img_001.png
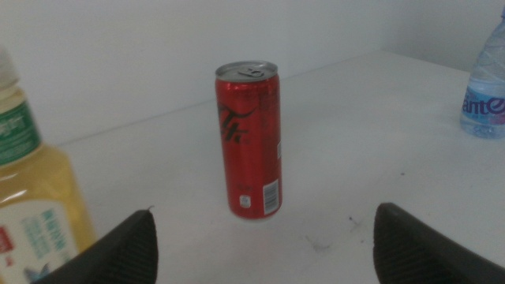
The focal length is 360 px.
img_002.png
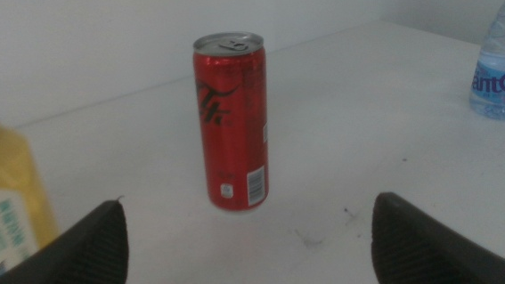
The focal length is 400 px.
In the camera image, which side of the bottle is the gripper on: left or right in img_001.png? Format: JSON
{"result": "right"}
